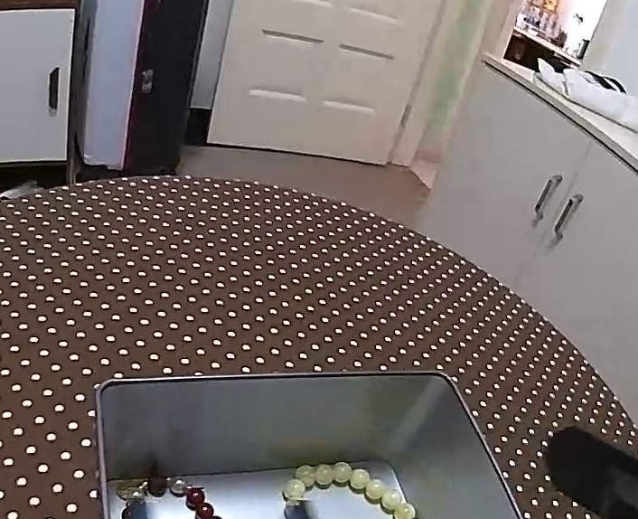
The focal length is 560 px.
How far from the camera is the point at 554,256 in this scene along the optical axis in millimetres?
1104

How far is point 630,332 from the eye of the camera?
924mm

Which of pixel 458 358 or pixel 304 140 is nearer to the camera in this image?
pixel 458 358

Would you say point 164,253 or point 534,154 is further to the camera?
point 534,154

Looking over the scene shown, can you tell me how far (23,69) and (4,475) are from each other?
140.7 cm

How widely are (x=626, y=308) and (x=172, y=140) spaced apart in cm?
142.5

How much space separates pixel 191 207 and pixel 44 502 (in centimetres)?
26.0

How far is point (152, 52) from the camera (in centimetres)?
155.9

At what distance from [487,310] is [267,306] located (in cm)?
18.0

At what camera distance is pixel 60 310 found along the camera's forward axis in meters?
0.287

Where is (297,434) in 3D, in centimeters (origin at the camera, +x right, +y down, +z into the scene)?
(-0.8, 7.4, 22.7)

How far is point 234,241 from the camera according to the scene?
0.388m

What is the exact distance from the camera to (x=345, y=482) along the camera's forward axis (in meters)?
0.246

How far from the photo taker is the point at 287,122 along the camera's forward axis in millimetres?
2290

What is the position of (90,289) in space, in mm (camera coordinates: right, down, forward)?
(-134, 15, 308)

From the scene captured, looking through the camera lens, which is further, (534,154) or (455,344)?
(534,154)

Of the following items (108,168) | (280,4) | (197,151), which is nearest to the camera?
(108,168)

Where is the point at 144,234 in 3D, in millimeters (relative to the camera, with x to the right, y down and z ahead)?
(-118, -19, 367)

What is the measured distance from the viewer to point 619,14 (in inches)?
54.46

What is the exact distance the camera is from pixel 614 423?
1.172ft

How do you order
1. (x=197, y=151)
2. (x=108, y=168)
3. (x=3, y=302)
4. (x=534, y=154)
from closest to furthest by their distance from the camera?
(x=3, y=302), (x=534, y=154), (x=108, y=168), (x=197, y=151)

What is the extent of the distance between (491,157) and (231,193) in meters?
0.977

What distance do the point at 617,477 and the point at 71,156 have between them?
1717 millimetres
